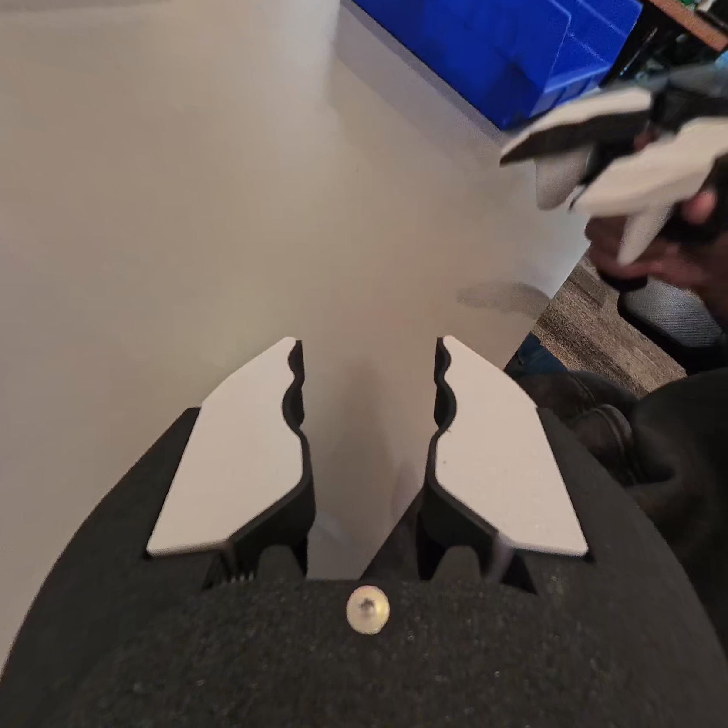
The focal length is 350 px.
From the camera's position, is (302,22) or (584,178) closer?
(584,178)

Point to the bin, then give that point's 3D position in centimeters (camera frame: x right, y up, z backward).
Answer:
(475, 25), at (11.1, 33.3, -34.2)

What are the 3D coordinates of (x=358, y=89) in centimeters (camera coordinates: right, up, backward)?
(-0.4, 26.4, -33.9)

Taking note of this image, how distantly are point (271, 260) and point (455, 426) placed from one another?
7.07 inches

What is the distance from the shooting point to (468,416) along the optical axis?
0.087 metres

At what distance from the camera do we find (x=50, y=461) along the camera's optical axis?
0.487 ft

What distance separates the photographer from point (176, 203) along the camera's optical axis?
0.223 m

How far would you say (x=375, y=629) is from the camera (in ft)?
0.160

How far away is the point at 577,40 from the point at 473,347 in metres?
0.485

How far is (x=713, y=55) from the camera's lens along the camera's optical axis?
1188mm

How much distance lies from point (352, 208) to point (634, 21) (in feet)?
1.475

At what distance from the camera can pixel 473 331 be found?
9.62 inches

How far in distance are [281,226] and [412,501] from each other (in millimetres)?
192

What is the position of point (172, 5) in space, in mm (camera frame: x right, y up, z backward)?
(-166, 314, -313)

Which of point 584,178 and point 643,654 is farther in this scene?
point 584,178

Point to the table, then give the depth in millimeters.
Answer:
(181, 219), 219 millimeters

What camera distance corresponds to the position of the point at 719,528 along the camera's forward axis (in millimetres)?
209

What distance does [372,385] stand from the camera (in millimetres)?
204

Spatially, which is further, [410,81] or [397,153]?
[410,81]
